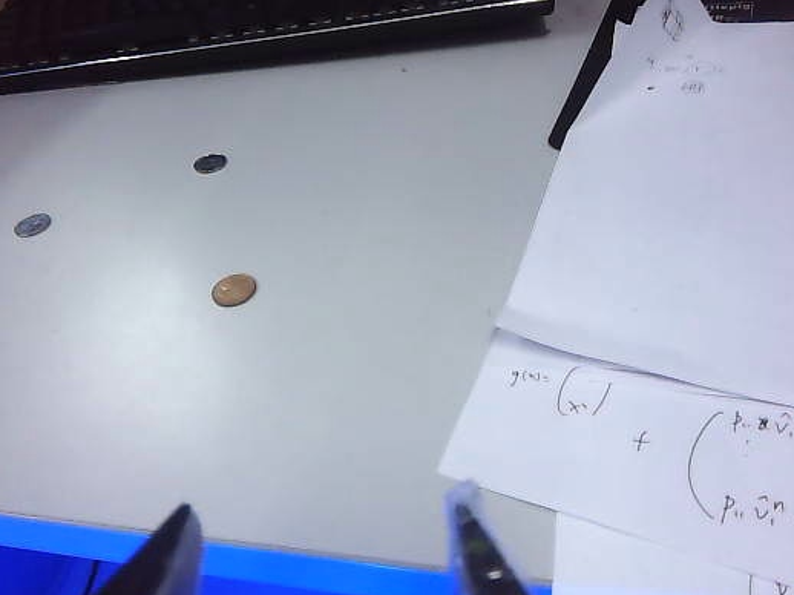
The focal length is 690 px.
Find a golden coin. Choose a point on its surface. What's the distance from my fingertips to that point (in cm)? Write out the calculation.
Where the fingertips would meet: pixel (323, 513), depth ≈ 9.6 cm
Golden coin: pixel (233, 289), depth ≈ 31.7 cm
Ahead = object depth - fingertip depth = 31.7 - 9.6 = 22.1 cm
Right of the fingertips ≈ -6.2 cm
Down from the fingertips ≈ -1.6 cm
Total distance = √(ahead² + right² + down²) = √(22.1² + (-6.2)² + (-1.6)²) = 23.0 cm
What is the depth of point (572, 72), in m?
0.43
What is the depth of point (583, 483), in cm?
22.4
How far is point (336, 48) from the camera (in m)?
0.49
